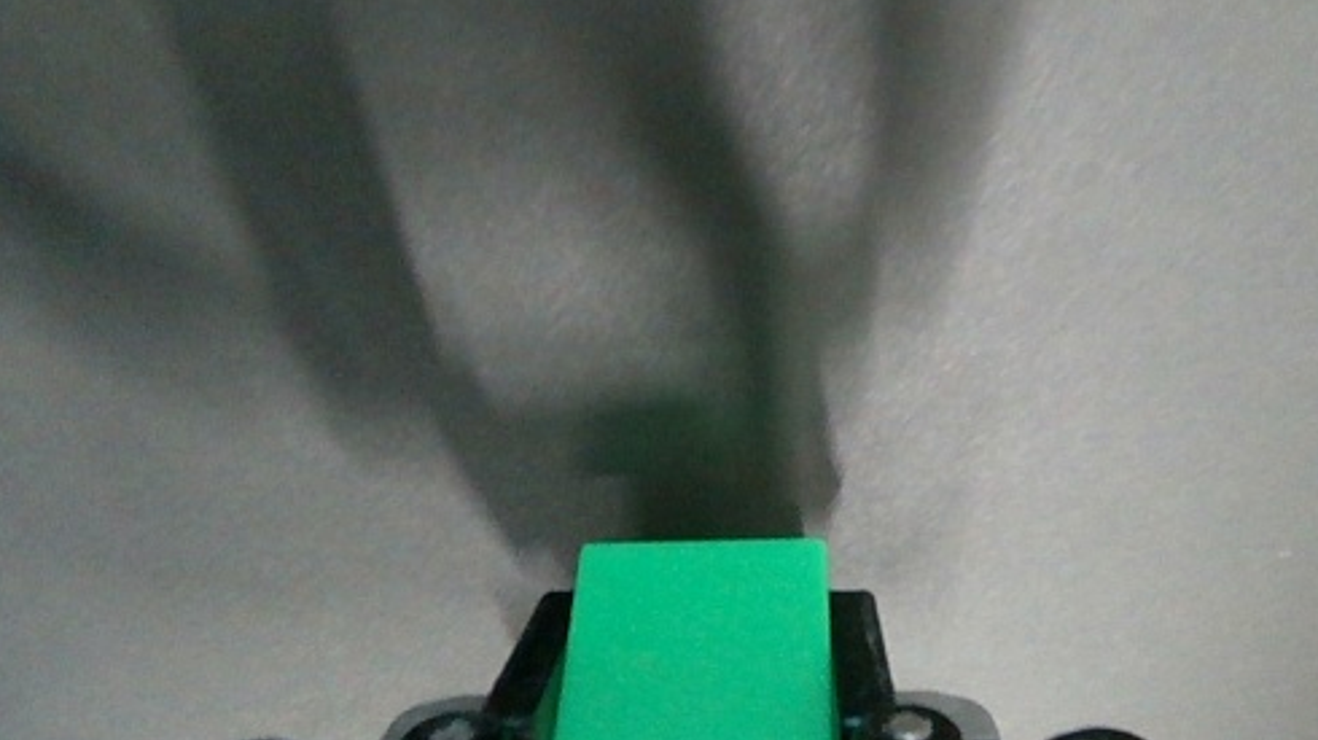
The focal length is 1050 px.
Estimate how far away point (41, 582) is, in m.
0.16
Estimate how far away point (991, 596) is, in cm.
18.0
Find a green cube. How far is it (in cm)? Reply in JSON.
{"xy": [698, 714], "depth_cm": 12.8}
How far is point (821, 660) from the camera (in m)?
0.13
